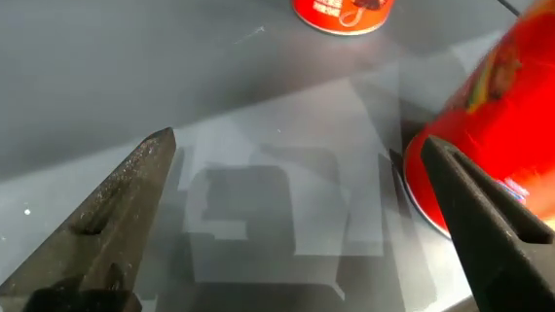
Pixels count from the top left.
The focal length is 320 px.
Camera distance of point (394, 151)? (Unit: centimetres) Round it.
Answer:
~17 cm.
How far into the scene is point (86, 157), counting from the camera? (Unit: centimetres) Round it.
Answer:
~15 cm.
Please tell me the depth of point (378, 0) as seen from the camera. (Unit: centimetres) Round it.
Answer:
~19 cm.
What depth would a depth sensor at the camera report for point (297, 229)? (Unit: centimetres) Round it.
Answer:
~14 cm.
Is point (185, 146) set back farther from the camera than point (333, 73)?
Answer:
Nope.
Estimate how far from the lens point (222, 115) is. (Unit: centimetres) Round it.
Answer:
~17 cm.
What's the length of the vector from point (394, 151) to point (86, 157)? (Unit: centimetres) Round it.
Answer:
~16 cm.
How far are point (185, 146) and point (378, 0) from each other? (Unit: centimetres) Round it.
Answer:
~14 cm.
